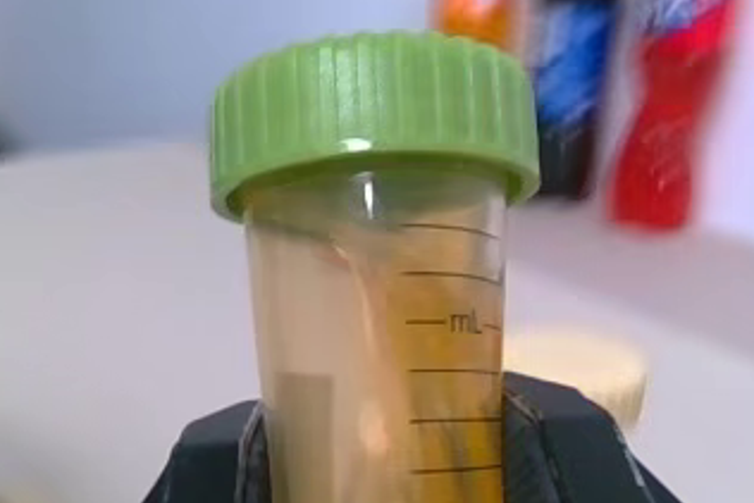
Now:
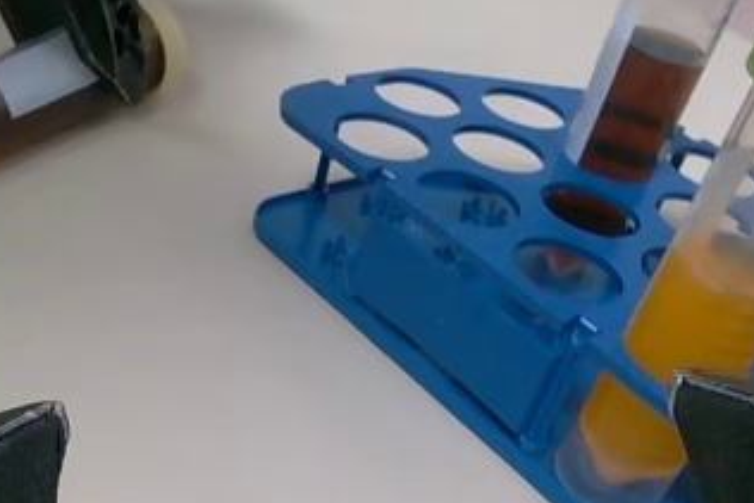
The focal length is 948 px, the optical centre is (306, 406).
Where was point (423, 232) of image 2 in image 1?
out of view
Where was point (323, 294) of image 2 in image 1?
out of view
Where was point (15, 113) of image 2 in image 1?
out of view
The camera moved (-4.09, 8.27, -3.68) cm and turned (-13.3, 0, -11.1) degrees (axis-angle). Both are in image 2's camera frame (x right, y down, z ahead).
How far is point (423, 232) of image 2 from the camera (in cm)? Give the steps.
In image 1: out of view, so can't triangulate
Depth ≈ 24.2 cm
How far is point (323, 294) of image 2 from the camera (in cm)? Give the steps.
In image 1: out of view, so can't triangulate
Depth ≈ 27.2 cm
